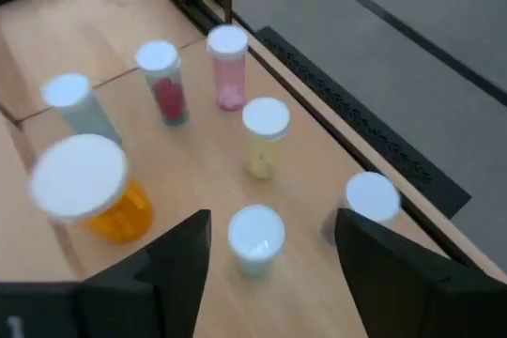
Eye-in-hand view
To wedge a folded napkin into the gap between the pink vial at pixel (228, 38) and the cap at pixel (78, 181), which side of the pink vial at pixel (228, 38) should it go against, from the camera's view: right or left?
left
Sorting by position in the frame with the lowest in the image listed first, which of the pink vial at pixel (228, 38) or the cap at pixel (78, 181) comes first?
the cap
After rotating the picture a whole turn, is the cap at pixel (78, 181) on the left or right of the pink vial at pixel (228, 38)?
left
Which direction of camera yaw, right or left, would take the white-capped vial at pixel (68, 92) farther from the middle of the image?
right
If the gripper pushed the white-capped vial at pixel (68, 92) sideways away from itself, which way would the white-capped vial at pixel (68, 92) slide, right or left, from the camera's view?
left
